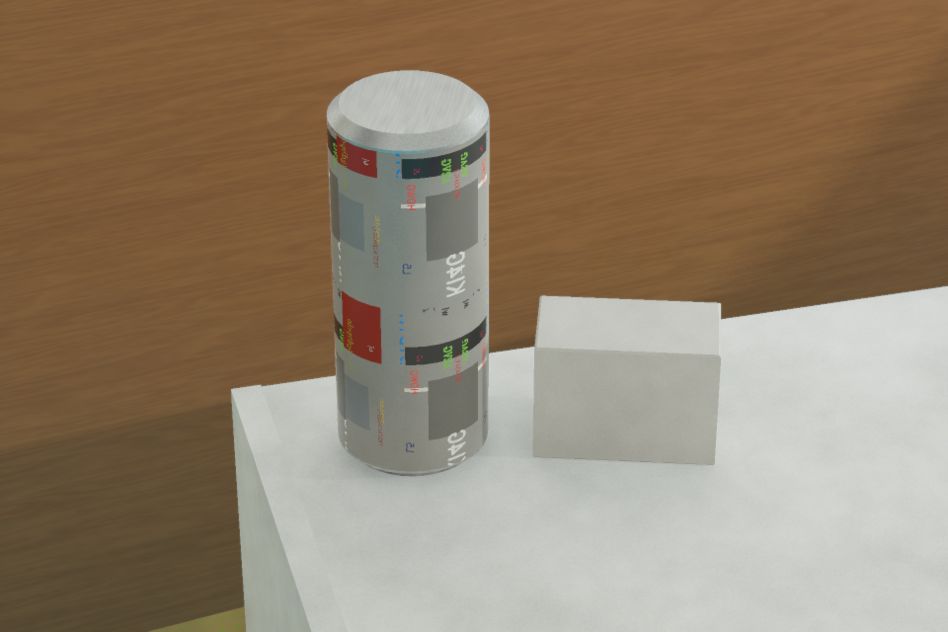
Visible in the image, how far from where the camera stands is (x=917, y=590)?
818 mm

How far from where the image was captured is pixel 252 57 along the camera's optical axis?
65.27 inches

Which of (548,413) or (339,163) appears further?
(548,413)

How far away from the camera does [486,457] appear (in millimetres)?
882

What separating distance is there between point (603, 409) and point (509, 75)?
0.899m

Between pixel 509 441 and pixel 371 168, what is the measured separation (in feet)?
0.434

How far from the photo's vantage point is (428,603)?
32.00 inches

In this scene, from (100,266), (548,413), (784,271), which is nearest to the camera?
(548,413)

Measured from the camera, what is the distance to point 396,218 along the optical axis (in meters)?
0.813

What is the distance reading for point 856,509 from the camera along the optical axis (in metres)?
0.856

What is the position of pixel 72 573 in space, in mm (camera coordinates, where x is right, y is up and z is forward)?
(-289, -185, 1809)

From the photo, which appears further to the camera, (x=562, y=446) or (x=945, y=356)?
(x=945, y=356)

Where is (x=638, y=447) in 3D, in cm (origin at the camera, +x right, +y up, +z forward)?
(5.7, -4.6, 87.5)

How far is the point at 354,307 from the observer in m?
0.840

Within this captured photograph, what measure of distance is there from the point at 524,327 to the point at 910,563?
40.89 inches

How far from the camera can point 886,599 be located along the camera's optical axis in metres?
0.814

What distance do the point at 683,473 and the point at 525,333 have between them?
0.992m

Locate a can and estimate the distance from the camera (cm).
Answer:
[410, 270], 82.3 cm
